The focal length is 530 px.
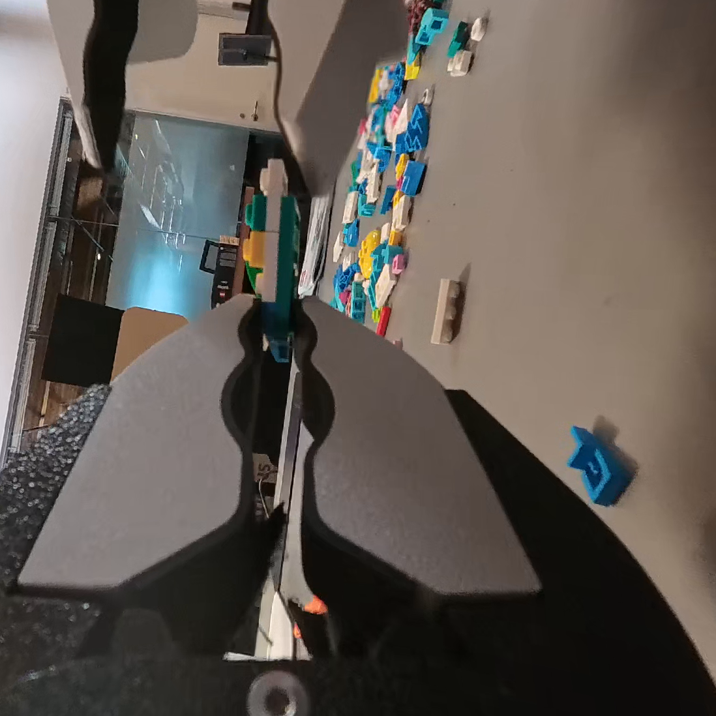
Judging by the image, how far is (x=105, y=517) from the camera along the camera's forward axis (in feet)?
0.22

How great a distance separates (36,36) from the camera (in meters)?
3.66

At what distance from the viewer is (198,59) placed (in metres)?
4.00

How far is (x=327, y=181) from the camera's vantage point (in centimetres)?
13.3

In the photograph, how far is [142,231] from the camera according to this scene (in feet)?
12.71

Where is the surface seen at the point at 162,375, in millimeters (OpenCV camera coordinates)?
(-37, 3, 93)

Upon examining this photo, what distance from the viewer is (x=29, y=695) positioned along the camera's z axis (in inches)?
1.84

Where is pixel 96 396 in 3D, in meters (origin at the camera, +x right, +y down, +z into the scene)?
(-0.046, 0.007, 0.087)

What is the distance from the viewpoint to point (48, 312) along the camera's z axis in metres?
3.74

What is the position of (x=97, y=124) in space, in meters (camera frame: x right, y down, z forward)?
(-0.080, -0.072, 0.147)

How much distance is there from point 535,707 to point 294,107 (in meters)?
0.12

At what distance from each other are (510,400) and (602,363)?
0.124ft

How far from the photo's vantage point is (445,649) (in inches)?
2.52

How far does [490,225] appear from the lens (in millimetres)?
187
